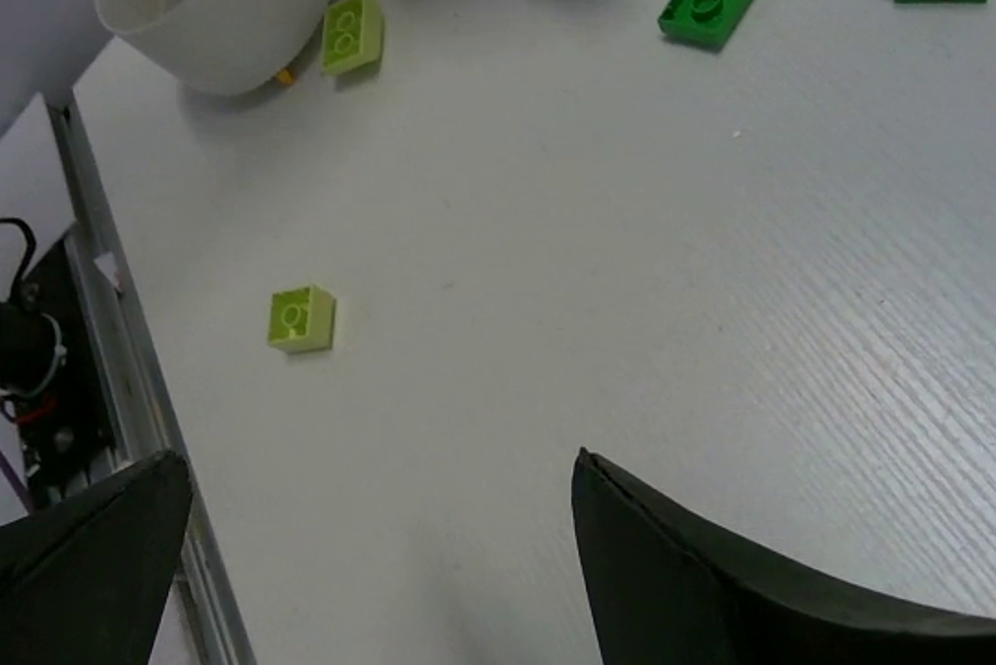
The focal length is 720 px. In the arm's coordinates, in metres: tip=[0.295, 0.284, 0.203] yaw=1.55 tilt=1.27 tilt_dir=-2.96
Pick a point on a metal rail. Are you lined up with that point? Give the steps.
Metal rail: pixel (136, 435)
Going straight down, the gripper lands at: (631, 551)
Offset right in the image ≈ -0.339 m
Offset up in the image ≈ 0.096 m
Image right, in the arm's axes = (cos(yaw), sin(yaw)) = (cos(1.55), sin(1.55)) = (0.021, 1.000)
Image up, in the arm's axes = (-sin(yaw), cos(yaw)) = (-1.000, 0.021)
Move = offset right × image right + offset up × image up = -0.339 × (0.021, 1.000) + 0.096 × (-1.000, 0.021) = (-0.103, -0.337) m
New position = tip + move = (0.295, 0.284) + (-0.103, -0.337) = (0.192, -0.053) m
Length of the move = √((-0.103)² + (-0.337)²) = 0.352 m
Lined up (within 0.02 m)? 0.352 ≥ 0.02, so no
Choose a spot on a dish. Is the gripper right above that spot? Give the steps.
Dish: pixel (218, 13)
Going straight down, the gripper lands at: (631, 551)
Offset right in the image ≈ -0.193 m
Offset up in the image ≈ 0.315 m
Image right, in the arm's axes = (cos(yaw), sin(yaw)) = (cos(1.55), sin(1.55)) = (0.021, 1.000)
Image up, in the arm's axes = (-sin(yaw), cos(yaw)) = (-1.000, 0.021)
Move = offset right × image right + offset up × image up = -0.193 × (0.021, 1.000) + 0.315 × (-1.000, 0.021) = (-0.319, -0.186) m
New position = tip + move = (0.295, 0.284) + (-0.319, -0.186) = (-0.024, 0.098) m
Length of the move = √((-0.319)² + (-0.186)²) = 0.369 m
Lined up (within 0.02 m)? 0.369 ≥ 0.02, so no
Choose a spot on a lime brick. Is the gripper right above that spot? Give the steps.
Lime brick: pixel (352, 32)
Going straight down, the gripper lands at: (631, 551)
Offset right in the image ≈ -0.136 m
Offset up in the image ≈ 0.319 m
Image right, in the arm's axes = (cos(yaw), sin(yaw)) = (cos(1.55), sin(1.55)) = (0.021, 1.000)
Image up, in the arm's axes = (-sin(yaw), cos(yaw)) = (-1.000, 0.021)
Move = offset right × image right + offset up × image up = -0.136 × (0.021, 1.000) + 0.319 × (-1.000, 0.021) = (-0.322, -0.129) m
New position = tip + move = (0.295, 0.284) + (-0.322, -0.129) = (-0.027, 0.155) m
Length of the move = √((-0.322)² + (-0.129)²) = 0.347 m
Lined up (within 0.02 m)? 0.347 ≥ 0.02, so no
